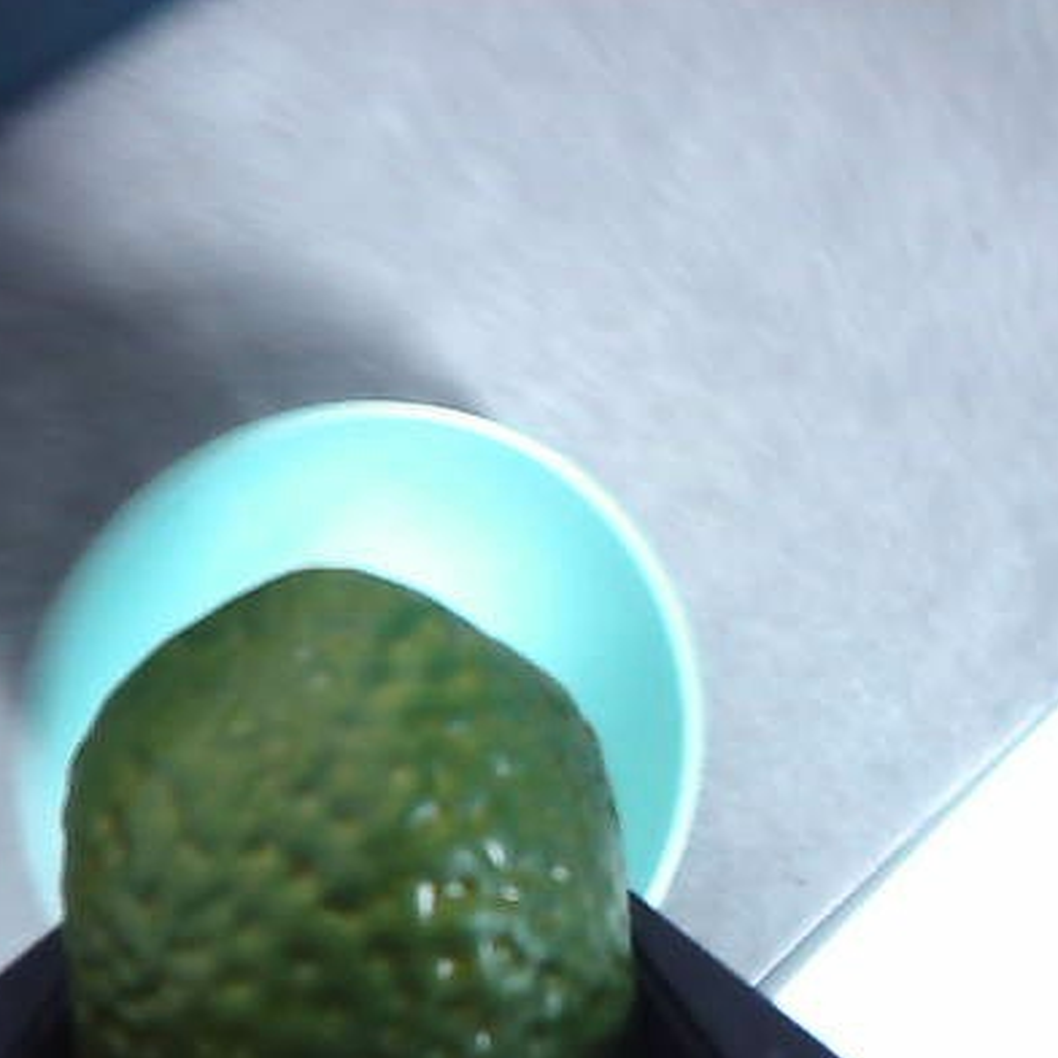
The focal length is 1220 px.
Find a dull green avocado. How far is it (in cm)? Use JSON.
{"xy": [349, 945], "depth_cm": 7.9}
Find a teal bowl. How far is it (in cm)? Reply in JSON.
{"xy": [427, 497], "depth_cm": 24.5}
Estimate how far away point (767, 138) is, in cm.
30.0
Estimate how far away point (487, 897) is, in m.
0.081
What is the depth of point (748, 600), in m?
0.299
